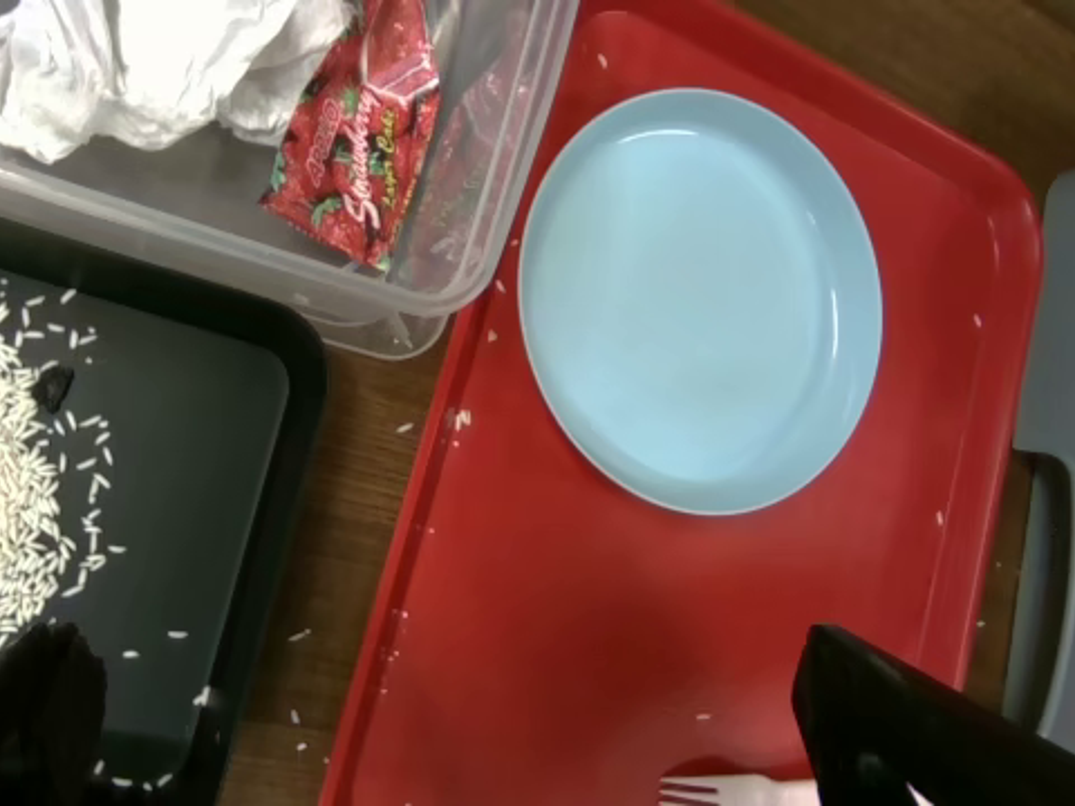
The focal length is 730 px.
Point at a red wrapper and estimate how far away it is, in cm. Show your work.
Position in the image: (361, 126)
Opposite edges: (302, 104), (427, 146)
Apparent span = √((427 − 302)² + (146 − 104)²) = 132 px
Actual span ≈ 5.0 cm
Depth = focal length × actual span ÷ apparent span = 730 × 5.0 ÷ 132 = 27.7 cm
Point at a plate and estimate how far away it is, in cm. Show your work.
Position in the image: (699, 301)
Opposite edges: (700, 90), (700, 513)
Apparent span = 513 − 90 = 423 px
Actual span ≈ 18.7 cm
Depth = focal length × actual span ÷ apparent span = 730 × 18.7 ÷ 423 = 32.3 cm
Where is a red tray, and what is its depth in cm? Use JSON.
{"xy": [590, 623], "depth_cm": 31.0}
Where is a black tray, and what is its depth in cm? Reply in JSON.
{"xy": [207, 379], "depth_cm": 26.8}
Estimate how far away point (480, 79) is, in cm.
25.5
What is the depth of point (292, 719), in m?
0.273
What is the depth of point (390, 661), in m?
0.284
